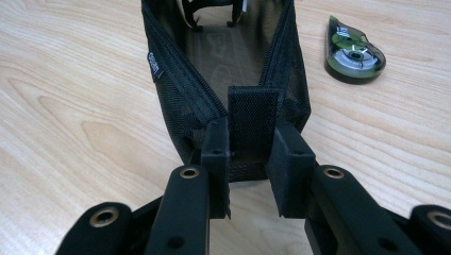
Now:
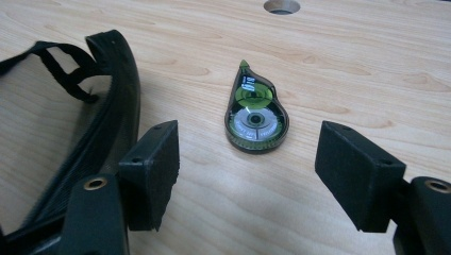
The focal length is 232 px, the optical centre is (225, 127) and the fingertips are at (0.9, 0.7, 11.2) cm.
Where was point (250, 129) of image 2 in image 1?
[355, 60]
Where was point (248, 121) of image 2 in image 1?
[350, 56]
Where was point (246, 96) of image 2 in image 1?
[342, 40]
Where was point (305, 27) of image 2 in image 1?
out of view
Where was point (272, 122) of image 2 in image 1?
[372, 58]
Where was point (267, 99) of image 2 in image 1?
[362, 42]
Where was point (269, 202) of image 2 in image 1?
[374, 116]
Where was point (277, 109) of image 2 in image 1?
[372, 50]
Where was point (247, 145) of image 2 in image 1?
[351, 73]
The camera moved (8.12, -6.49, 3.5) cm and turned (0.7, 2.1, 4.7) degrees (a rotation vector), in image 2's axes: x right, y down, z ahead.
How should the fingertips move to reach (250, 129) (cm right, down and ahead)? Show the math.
In image 1: (355, 60)
Lens distortion: small
Without the rotation = (355, 60) rotated by (-0.7, -2.1, -4.7) degrees = (338, 54)
Disparity in x = 338 − 250 = 88 px
Pixels from centre = 338 − 225 = 113 px
Depth = (focal length × move right − pixels from centre × move ahead) / disparity = (232 × 8.12 − 113 × 3.5) / 88 = (1883.84 − 395.5) / 88 = 1488.34 / 88 = 16.9 cm
Right of the camera = (x − centre x) × depth / focal length = (250 − 225) × 16.9 / 232 = 1.8 cm
Down from the camera = (y − centre y) × depth / focal length = (129 − 127) × 16.9 / 232 = 0.1 cm
From the fingertips = (right, down, depth) − fingertips = (1.8, 0.1, 16.9) − (0.9, 0.7, 11.2) = (0.9, -0.6, 5.7) cm
Is that point where the fingertips would close? no
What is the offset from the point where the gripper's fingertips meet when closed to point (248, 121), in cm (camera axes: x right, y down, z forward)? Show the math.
In image 1: (350, 56)
Lens distortion: small
Without the rotation = (350, 56) rotated by (-0.7, -2.1, -4.7) degrees = (333, 51)
Disparity in x = 333 − 248 = 85 px
Pixels from centre = 333 − 225 = 108 px
Depth = (focal length × move right − pixels from centre × move ahead) / disparity = (232 × 8.12 − 108 × 3.5) / 85 = (1883.84 − 378) / 85 = 1505.84 / 85 = 17.7 cm
Right of the camera = (x − centre x) × depth / focal length = (248 − 225) × 17.7 / 232 = 1.8 cm
Down from the camera = (y − centre y) × depth / focal length = (121 − 127) × 17.7 / 232 = -0.5 cm
From the fingertips = (right, down, depth) − fingertips = (1.8, -0.5, 17.7) − (0.9, 0.7, 11.2) = (0.9, -1.2, 6.5) cm
Is that point where the fingertips would close? no
